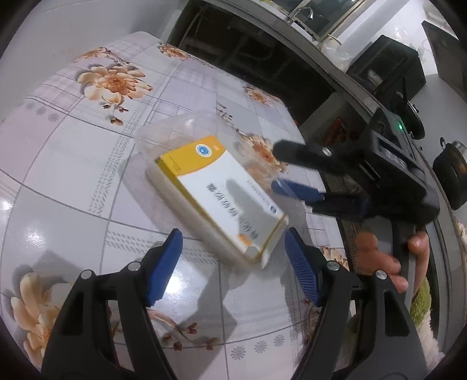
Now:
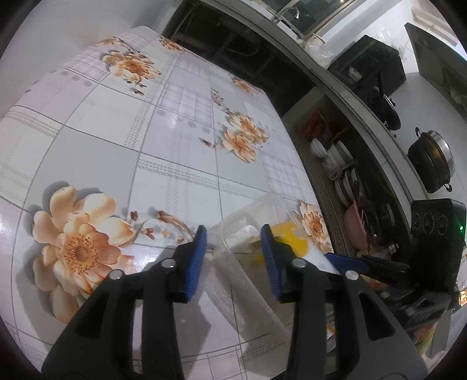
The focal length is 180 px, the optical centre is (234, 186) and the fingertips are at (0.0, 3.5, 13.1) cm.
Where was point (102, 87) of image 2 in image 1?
[71, 119]
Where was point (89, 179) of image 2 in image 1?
[53, 264]
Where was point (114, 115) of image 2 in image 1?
[79, 163]
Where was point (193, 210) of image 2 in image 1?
[183, 299]
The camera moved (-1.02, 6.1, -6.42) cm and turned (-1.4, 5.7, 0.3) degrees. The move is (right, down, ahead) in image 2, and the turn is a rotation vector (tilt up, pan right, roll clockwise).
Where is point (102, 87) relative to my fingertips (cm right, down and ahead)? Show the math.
Match in image 1: (71, 119)
Lens distortion: too large to triangulate
Depth by eye ~ 16.9 cm
Right of the camera ~ -18.2 cm
Down from the camera ~ -13.7 cm
Offset = (right, down, depth) - fingertips = (-18.2, -13.7, 16.9) - (0.0, 3.5, 13.1) = (-18.2, -17.2, 3.8) cm
Between the fingers? no
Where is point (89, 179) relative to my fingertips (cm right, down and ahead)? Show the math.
Match in image 1: (53, 264)
Lens distortion: too large to triangulate
Depth by eye ~ 11.9 cm
Right of the camera ~ -12.8 cm
Down from the camera ~ -0.5 cm
Offset = (right, down, depth) - fingertips = (-12.8, -0.5, 11.9) - (0.0, 3.5, 13.1) = (-12.8, -4.0, -1.2) cm
Between the fingers? no
